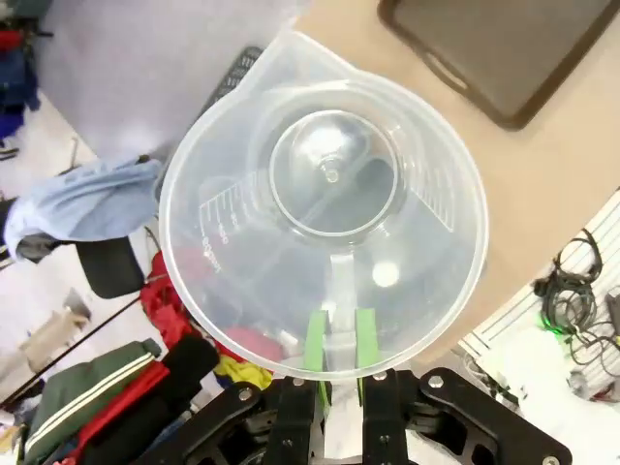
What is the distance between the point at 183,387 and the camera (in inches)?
52.37

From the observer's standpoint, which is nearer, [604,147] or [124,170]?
[604,147]

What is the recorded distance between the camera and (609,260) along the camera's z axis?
602 mm

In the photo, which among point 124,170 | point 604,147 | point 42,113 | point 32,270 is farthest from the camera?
point 32,270

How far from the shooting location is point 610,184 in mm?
447

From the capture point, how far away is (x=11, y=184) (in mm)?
2213

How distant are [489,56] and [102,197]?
4.643 ft

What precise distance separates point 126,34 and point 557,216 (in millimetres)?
2081

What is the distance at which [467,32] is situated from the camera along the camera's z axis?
1.440 feet

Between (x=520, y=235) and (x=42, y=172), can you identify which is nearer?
(x=520, y=235)

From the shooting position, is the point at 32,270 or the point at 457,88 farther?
the point at 32,270

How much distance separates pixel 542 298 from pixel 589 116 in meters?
0.428

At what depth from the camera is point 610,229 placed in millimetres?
582

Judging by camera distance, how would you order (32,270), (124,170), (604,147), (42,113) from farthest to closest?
(32,270), (42,113), (124,170), (604,147)

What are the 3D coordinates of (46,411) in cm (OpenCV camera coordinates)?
(-85.4, 55.6, 79.3)

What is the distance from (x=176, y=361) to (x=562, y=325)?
4.659ft

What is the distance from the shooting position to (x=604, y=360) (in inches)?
26.28

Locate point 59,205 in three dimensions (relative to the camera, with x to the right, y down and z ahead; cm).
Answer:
(-98.1, -12.4, 111.7)

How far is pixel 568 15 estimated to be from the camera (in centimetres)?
37.0

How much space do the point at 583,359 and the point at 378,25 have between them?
92.4 cm

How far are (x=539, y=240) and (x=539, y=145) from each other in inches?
6.45

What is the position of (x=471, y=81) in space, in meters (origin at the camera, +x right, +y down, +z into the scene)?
(0.244, -0.240, 0.466)

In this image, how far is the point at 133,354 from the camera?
1.123 meters
